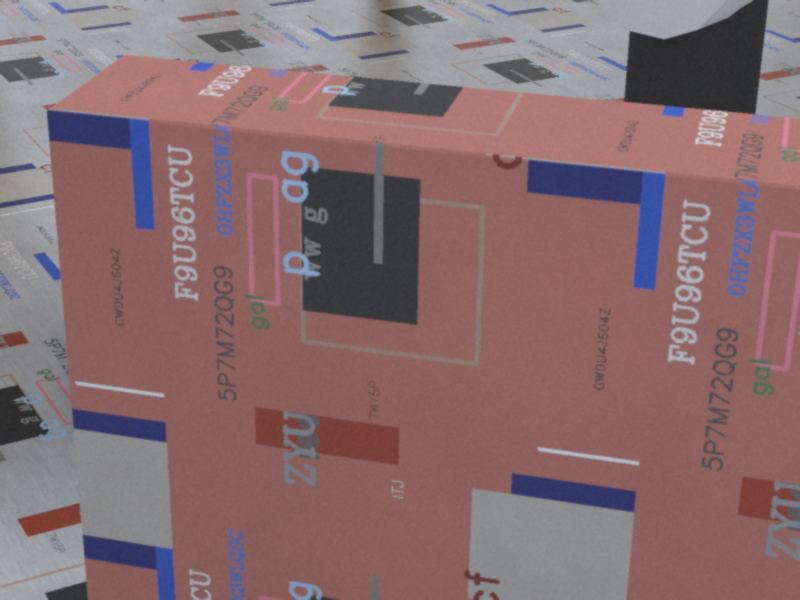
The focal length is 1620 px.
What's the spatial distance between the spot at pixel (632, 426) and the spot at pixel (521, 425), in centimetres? 3.3 cm.
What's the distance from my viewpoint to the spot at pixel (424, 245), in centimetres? 46.9 cm.
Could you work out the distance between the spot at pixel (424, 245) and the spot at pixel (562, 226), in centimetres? 4.1 cm.
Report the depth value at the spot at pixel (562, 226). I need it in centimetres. 45.6 cm.
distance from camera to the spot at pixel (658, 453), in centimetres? 47.9 cm.
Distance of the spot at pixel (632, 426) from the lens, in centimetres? 47.7 cm.
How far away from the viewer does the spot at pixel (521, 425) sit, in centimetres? 48.6 cm.
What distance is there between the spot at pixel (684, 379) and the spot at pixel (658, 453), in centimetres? 2.6 cm.
